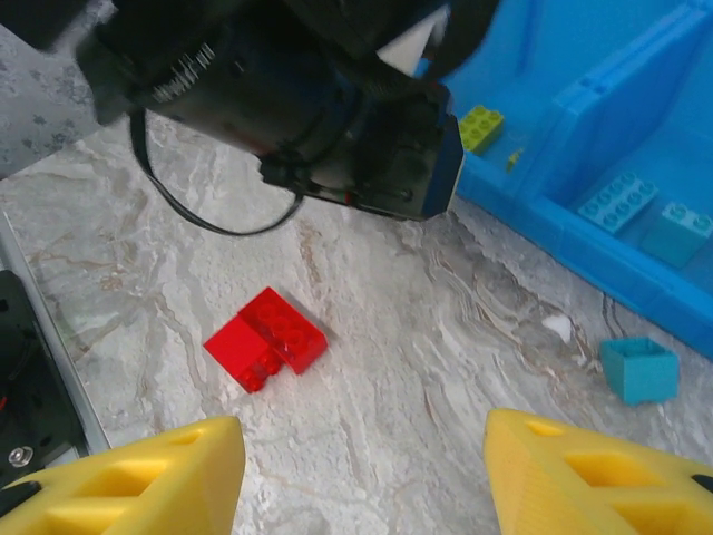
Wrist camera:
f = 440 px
(1) If a line-scan sensor read this frame column by column starting from the right edge, which would it capture first, the light blue brick seen at (x=619, y=201) or the red lego seen at (x=269, y=333)?
Solution: The light blue brick
(2) Sweeping a vertical line from the image's left edge toward its right, would it reach the red lego seen at (x=269, y=333) before the light-blue lego seen at (x=640, y=367)?
Solution: Yes
(3) Which way should the camera turn, left or right, for the light-blue lego seen at (x=640, y=367) to still be visible after whatever is at the centre of the current view has left the frame?
Solution: Right
(4) To push the light blue brick seen at (x=619, y=201) away from the gripper, which side of it should your hand go on, left or right, as seen from the camera?
Solution: Left
